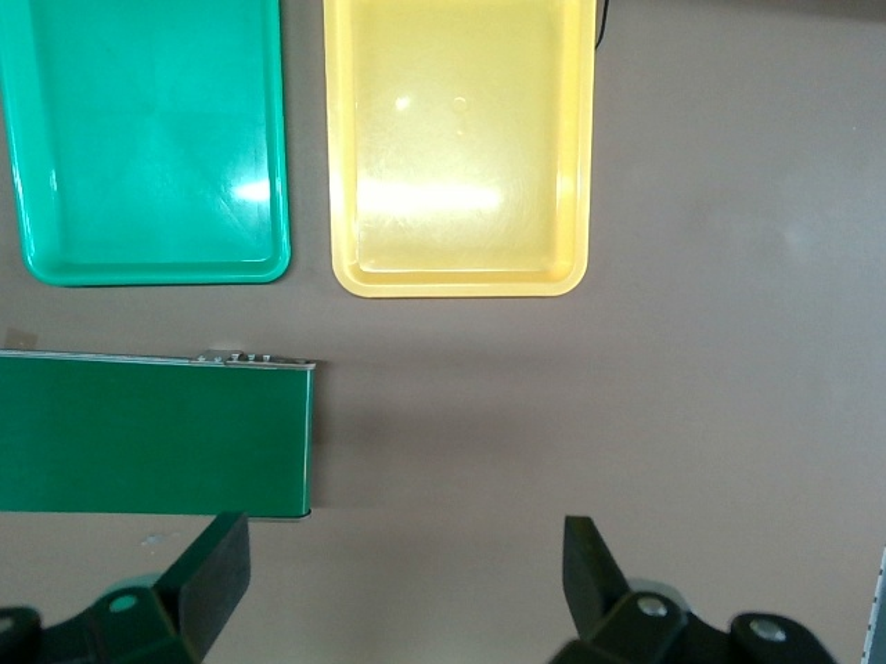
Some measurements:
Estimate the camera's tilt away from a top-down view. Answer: 10 degrees.
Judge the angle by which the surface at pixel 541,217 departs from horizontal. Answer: 1 degree.
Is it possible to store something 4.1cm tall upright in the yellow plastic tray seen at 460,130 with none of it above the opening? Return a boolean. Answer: False
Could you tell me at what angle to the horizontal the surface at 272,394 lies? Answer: 2 degrees.
